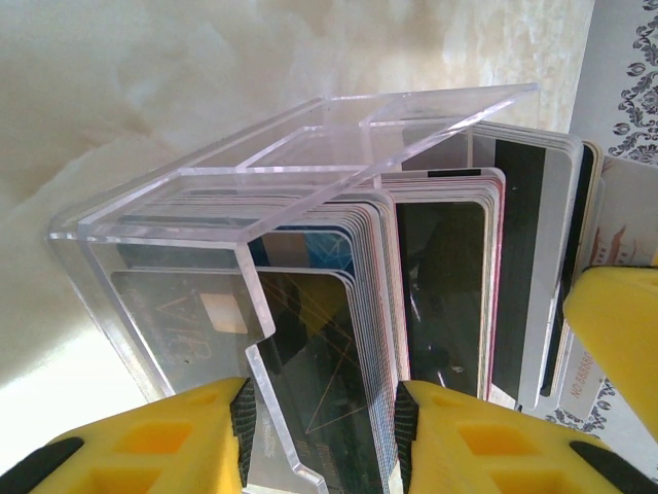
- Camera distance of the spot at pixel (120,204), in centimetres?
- It's roughly 9 cm from the lens.
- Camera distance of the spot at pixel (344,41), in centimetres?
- It's about 14 cm away.
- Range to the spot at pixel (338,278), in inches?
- Maybe 3 in.
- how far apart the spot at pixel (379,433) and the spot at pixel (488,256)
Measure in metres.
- It comes to 0.05 m.
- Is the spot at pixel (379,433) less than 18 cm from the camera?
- yes
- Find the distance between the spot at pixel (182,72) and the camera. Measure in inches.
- 4 in.
